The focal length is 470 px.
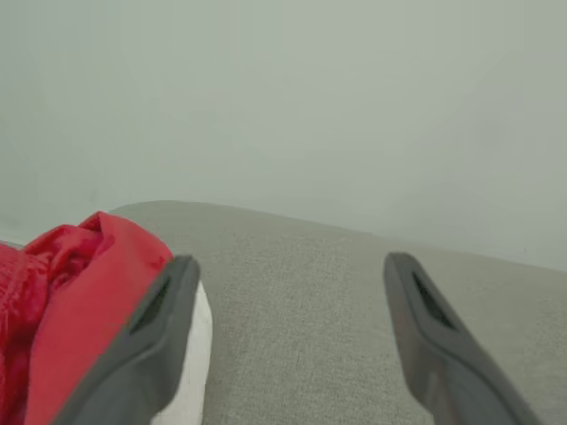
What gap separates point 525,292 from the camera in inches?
14.97

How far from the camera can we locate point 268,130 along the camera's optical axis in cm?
68.7

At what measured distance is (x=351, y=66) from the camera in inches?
24.94

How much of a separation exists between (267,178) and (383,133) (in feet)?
0.613

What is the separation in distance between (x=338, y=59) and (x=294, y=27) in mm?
73

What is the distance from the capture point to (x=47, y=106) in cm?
72.2

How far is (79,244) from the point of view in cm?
23.1

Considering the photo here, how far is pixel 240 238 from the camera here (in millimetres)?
416

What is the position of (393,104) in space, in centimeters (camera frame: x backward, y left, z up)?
(-64.6, -15.3, 14.9)

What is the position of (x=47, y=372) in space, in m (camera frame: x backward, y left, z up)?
(-0.181, 0.092, -0.063)

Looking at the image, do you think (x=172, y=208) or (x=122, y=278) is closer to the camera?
(x=122, y=278)

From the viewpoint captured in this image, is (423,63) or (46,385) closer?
(46,385)

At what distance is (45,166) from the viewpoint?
0.770m

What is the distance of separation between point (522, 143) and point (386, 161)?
0.187 metres

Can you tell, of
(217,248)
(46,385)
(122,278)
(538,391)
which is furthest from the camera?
(217,248)

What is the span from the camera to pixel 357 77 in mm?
638

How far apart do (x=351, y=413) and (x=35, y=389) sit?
0.152 m

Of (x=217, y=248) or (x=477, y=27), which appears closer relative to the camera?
(x=217, y=248)

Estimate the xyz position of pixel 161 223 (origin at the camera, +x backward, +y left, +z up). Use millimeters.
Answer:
(-434, 114, -11)

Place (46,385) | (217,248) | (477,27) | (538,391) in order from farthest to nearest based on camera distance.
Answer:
(477,27)
(217,248)
(538,391)
(46,385)

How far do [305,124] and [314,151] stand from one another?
42mm

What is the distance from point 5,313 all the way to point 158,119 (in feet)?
1.830

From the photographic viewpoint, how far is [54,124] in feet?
2.407
